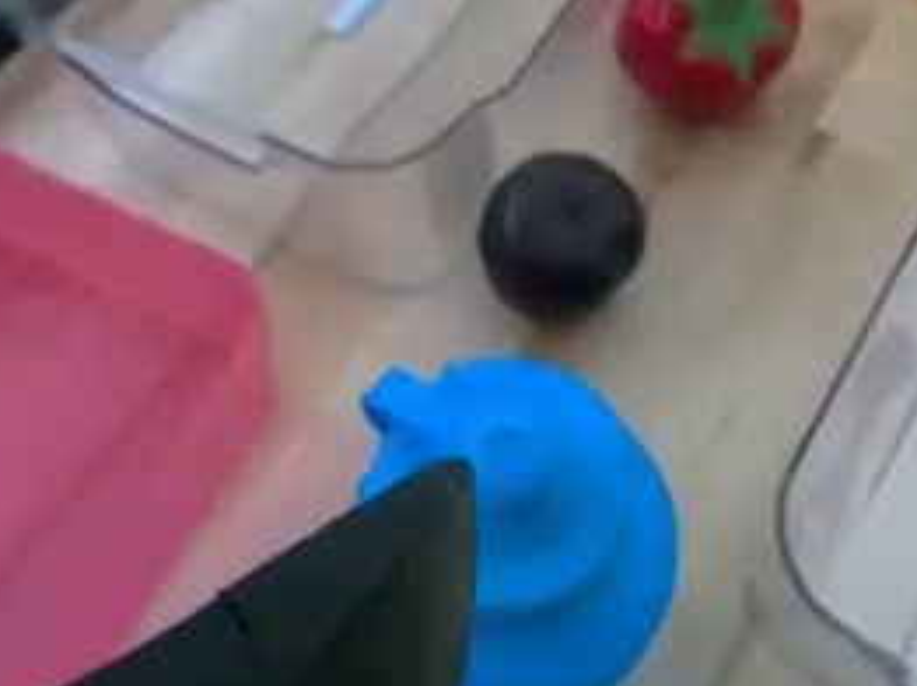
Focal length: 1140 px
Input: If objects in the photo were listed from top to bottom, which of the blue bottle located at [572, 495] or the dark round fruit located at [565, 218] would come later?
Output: The blue bottle.
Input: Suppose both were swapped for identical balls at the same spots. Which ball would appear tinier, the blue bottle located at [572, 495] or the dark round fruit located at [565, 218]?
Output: The dark round fruit.
